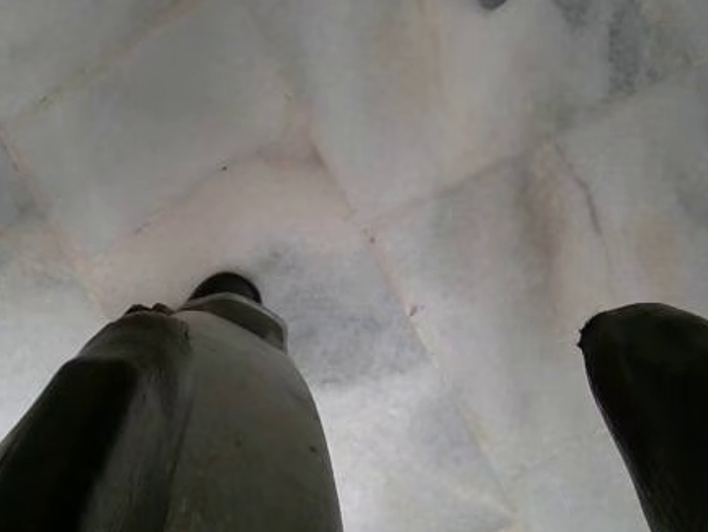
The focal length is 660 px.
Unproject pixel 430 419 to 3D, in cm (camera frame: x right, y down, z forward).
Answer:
(7.3, 14.9, 64.0)

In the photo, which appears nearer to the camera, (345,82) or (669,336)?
(669,336)

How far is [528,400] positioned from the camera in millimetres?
653

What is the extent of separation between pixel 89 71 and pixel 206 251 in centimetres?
20.1

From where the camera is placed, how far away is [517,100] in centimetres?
64.4

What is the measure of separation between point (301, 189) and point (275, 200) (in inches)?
1.06

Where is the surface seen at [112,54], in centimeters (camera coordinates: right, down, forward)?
(-22.7, -19.8, 59.5)

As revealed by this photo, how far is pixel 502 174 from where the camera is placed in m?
0.644

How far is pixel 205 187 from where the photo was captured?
0.608m

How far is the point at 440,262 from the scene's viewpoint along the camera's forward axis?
0.638 meters

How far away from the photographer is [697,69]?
2.197 feet

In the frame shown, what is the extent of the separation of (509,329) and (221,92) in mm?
357

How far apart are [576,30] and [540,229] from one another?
0.196 meters

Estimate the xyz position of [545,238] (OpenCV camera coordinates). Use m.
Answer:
(0.184, -0.027, 0.652)

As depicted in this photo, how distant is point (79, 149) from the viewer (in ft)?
1.946

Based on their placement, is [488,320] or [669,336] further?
[488,320]

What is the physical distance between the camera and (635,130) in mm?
661

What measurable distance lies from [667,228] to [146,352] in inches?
26.66

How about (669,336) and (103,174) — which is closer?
(669,336)

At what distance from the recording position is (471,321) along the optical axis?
643mm

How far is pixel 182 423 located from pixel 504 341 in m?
0.584
